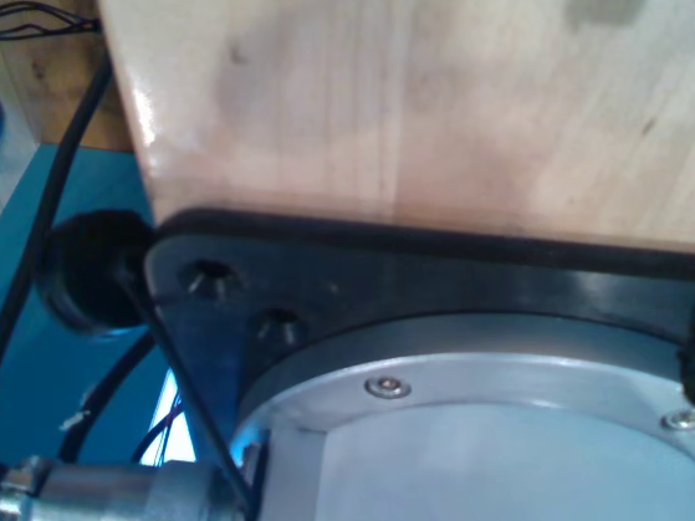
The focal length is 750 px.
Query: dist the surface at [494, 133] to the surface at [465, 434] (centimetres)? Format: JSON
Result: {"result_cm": 5.3}
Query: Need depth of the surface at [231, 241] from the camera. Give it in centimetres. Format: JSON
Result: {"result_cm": 13.2}
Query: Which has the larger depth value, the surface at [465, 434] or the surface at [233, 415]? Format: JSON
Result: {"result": "surface at [233, 415]"}
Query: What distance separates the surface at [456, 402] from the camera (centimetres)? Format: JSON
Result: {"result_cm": 13.9}
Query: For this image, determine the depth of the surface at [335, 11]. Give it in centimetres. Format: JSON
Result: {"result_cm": 10.2}
